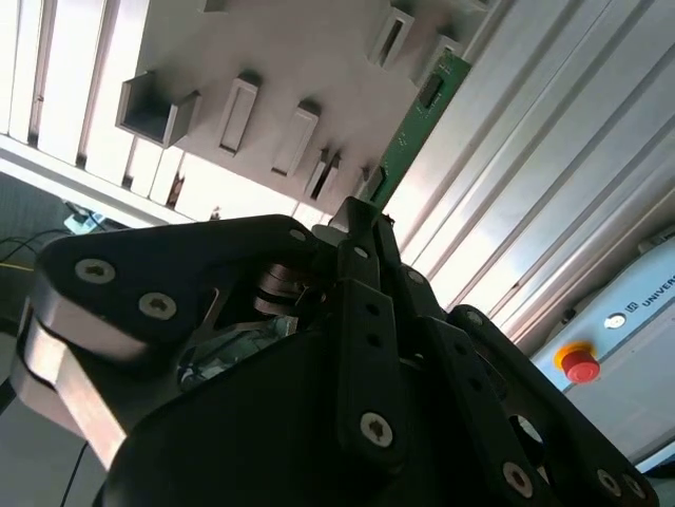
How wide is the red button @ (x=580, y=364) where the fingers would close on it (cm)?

2.8

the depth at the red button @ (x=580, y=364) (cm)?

36.3

